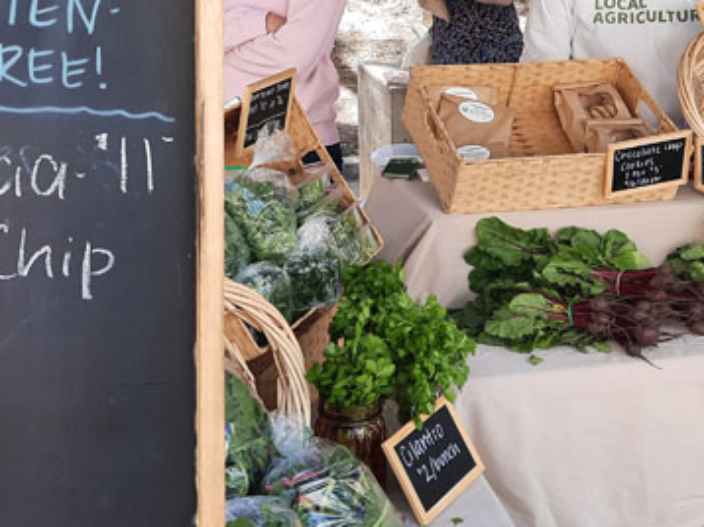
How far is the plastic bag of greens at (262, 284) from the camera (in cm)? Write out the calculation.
Opposite edges: (233, 275), (287, 311)
Physical size ≈ 12.7 cm
Apparent size = sqrt((287 - 233)^2 + (311 - 275)^2) = 65 px
Focal length ≈ 1100 px
Depth = focal length * physical size / apparent size = 1100 * 12.7 / 65 = 214.9 cm
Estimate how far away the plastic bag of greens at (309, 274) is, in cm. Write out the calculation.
Opposite edges: (311, 216), (314, 310)
Physical size ≈ 18.7 cm
Apparent size = sqrt((314 - 311)^2 + (310 - 216)^2) = 94 px
Depth = focal length * physical size / apparent size = 1100 * 18.7 / 94 = 218.8 cm
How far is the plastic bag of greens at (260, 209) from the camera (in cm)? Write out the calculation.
Opposite edges: (260, 169), (260, 260)
Physical size ≈ 18.5 cm
Apparent size = 260 - 169 = 91 px
Depth = focal length * physical size / apparent size = 1100 * 18.5 / 91 = 223.6 cm
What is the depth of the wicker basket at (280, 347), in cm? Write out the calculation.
Opposite edges: (224, 279), (310, 429)
Physical size ≈ 28.2 cm
Apparent size = sqrt((310 - 224)^2 + (429 - 279)^2) = 173 px
Depth = focal length * physical size / apparent size = 1100 * 28.2 / 173 = 179.3 cm
